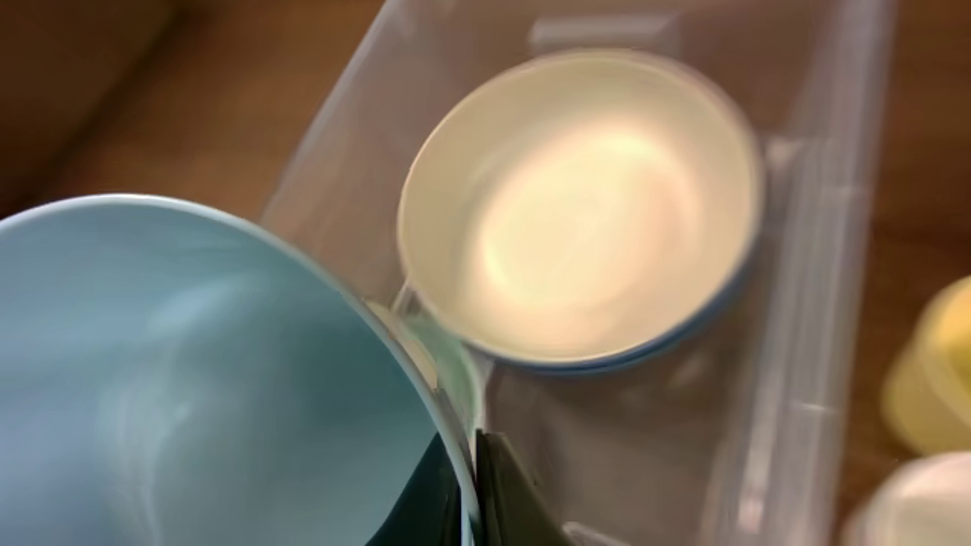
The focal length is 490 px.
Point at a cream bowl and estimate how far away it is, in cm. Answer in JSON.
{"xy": [584, 213], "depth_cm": 31.8}
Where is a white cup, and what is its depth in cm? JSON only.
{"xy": [926, 508], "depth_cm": 17.9}
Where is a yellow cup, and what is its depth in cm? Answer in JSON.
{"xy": [933, 372], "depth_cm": 18.5}
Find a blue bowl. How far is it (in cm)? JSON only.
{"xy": [181, 378], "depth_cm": 14.2}
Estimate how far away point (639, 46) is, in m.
0.302
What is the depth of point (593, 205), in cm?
31.7
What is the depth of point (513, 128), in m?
0.334
